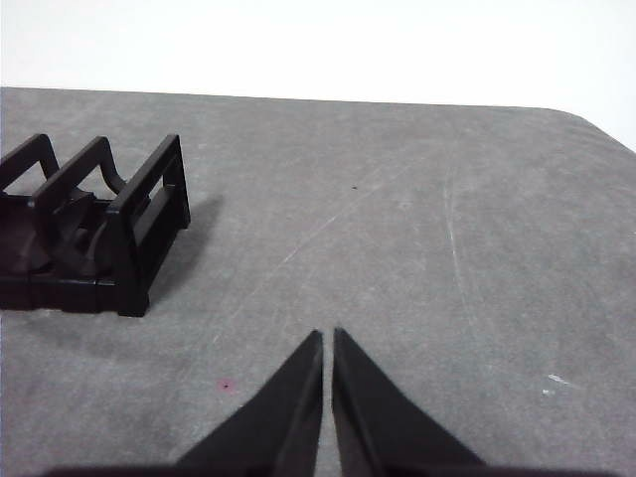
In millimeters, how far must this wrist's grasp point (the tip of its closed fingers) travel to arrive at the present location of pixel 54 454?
170

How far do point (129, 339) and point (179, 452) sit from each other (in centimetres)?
8.6

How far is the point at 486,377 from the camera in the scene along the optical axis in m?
0.261

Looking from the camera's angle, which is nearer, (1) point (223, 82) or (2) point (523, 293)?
(2) point (523, 293)

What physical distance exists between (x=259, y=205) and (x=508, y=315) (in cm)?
22.9

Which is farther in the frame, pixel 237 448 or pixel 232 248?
pixel 232 248

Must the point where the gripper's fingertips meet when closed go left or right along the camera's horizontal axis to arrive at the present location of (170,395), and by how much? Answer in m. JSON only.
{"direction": "left", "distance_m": 0.084}

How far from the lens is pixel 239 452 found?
0.069 meters

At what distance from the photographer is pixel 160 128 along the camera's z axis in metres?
0.555

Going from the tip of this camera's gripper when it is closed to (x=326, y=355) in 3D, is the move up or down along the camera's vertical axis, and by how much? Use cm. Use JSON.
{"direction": "down", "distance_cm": 4.1}

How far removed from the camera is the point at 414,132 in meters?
0.596

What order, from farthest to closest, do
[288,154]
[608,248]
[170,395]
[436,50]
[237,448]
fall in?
[436,50] > [288,154] > [608,248] > [170,395] > [237,448]

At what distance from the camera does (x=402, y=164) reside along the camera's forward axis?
506 mm

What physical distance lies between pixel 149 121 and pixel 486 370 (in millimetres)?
498

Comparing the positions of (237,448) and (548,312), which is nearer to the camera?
(237,448)

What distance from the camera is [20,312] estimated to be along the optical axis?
28.5cm

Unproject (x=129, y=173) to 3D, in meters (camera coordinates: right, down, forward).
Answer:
(-0.197, -0.064, 0.451)

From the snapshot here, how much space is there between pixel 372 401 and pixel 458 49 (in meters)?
0.676

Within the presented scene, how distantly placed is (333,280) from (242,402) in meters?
0.117

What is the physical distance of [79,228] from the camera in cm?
33.0

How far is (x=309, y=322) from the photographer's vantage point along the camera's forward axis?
29.1 centimetres

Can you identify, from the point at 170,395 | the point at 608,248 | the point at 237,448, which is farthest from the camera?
the point at 608,248

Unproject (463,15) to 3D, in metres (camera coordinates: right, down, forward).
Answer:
(0.194, -0.313, 0.635)

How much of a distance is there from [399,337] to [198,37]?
55.0 centimetres

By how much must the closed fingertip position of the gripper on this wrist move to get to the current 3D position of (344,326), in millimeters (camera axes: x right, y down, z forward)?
(11, 28, 166)

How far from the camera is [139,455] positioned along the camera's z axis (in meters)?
0.212

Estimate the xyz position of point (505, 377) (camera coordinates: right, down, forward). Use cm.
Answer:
(10.4, 8.2, 26.2)
